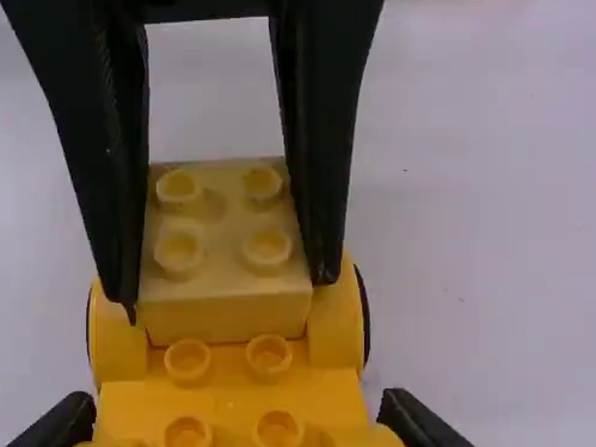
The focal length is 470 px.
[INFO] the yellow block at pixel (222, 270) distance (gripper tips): 3 centimetres
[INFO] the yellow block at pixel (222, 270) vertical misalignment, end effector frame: up by 3 centimetres
